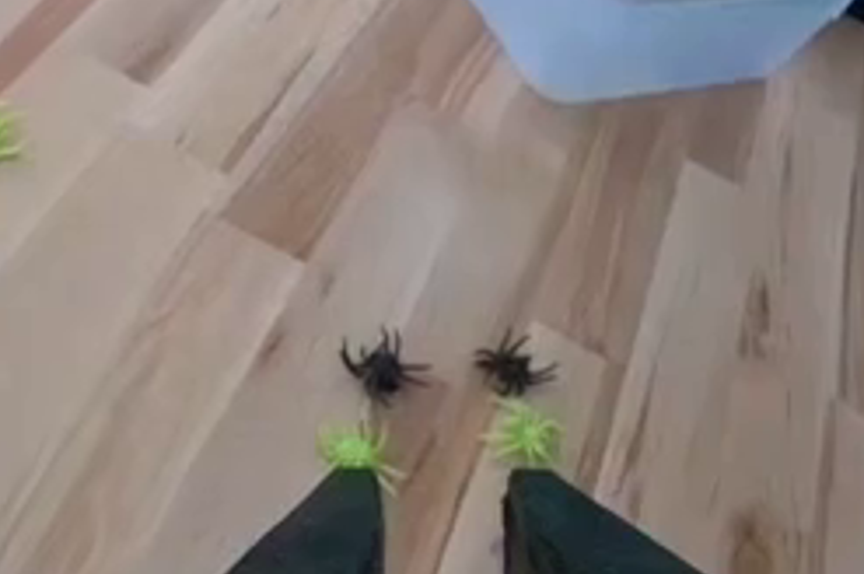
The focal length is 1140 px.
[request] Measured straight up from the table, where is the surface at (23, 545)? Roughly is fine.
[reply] 0 inches
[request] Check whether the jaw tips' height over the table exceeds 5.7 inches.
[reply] Yes
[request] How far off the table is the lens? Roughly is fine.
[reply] 13 inches
